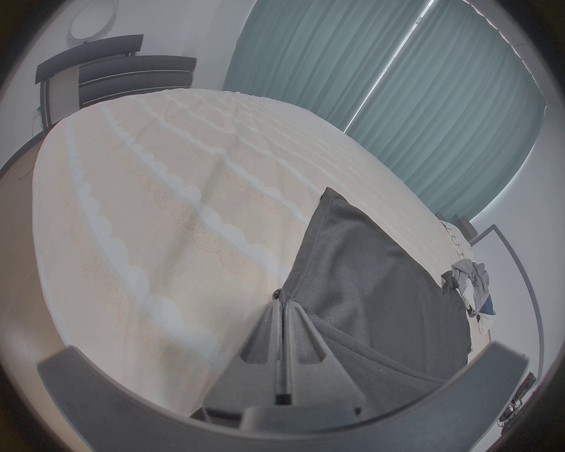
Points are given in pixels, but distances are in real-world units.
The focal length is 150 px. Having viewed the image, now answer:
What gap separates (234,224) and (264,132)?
26.4cm

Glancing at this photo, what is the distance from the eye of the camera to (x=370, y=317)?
0.401ft

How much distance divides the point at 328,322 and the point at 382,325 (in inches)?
3.00

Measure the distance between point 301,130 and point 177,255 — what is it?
506 millimetres

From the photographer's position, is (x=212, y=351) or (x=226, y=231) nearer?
(x=212, y=351)

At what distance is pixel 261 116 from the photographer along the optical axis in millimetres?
378

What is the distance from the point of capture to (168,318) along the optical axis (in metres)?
0.072

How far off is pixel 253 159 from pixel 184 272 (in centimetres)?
17.7

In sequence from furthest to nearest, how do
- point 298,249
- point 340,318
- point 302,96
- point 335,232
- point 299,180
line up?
point 302,96
point 299,180
point 335,232
point 298,249
point 340,318

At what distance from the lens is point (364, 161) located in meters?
0.612

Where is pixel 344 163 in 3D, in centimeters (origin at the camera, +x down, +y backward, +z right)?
(-18.2, -40.5, 18.3)

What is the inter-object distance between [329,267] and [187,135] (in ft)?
0.861

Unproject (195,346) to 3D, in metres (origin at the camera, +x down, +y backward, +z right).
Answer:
(0.072, -0.070, -0.051)

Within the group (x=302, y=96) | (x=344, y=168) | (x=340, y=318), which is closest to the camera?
(x=340, y=318)

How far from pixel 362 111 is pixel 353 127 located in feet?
0.600

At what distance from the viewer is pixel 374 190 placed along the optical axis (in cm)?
38.6

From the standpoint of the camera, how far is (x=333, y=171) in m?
0.322

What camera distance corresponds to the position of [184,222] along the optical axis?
0.111 meters

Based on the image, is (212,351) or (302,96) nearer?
(212,351)

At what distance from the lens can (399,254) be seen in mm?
219

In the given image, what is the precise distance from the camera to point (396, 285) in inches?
6.69

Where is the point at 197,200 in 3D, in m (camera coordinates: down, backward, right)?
(-0.023, -0.129, -0.076)

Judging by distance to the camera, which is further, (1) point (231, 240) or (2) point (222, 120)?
(2) point (222, 120)
